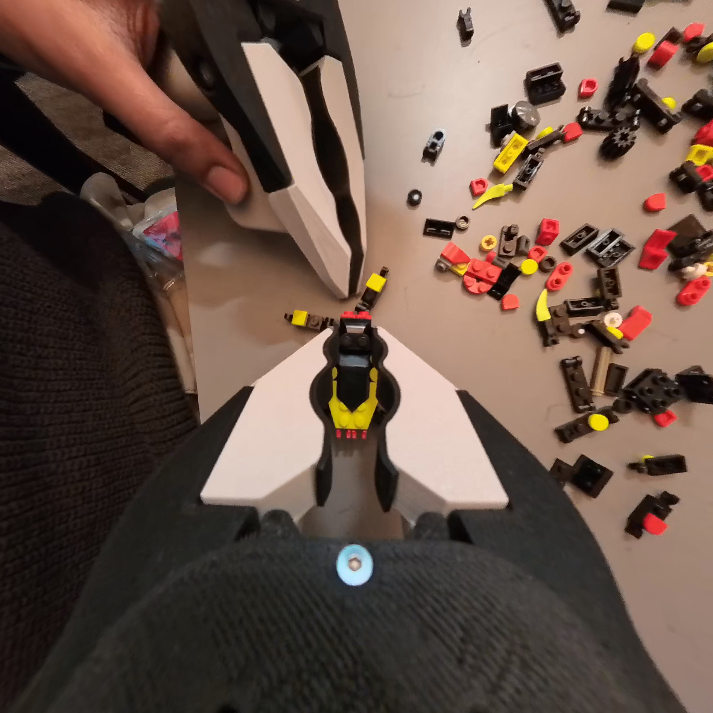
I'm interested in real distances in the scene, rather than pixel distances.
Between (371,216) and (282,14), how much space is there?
8.6cm

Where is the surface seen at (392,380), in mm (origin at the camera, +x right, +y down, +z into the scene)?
(12, 8, 99)

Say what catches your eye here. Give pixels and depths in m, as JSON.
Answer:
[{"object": "dark knitted sleeve", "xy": [73, 346], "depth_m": 0.161}]

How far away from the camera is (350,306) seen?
175 millimetres

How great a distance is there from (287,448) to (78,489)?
14.0cm

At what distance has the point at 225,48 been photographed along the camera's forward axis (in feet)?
0.295

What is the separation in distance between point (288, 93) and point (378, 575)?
0.487ft

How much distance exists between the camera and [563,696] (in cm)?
3.8

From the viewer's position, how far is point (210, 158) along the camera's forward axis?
127 millimetres

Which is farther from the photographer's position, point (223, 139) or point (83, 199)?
point (83, 199)

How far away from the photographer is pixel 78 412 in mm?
153

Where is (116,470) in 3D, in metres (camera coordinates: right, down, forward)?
(-0.126, 0.060, 0.160)

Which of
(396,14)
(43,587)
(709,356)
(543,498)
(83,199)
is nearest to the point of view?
(543,498)

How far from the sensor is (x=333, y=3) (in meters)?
0.130

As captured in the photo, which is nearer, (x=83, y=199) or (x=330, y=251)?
(x=330, y=251)

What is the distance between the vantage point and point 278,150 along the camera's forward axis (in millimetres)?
109

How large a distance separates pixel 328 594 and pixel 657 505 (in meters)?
0.185

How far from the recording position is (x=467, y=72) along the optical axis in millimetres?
168
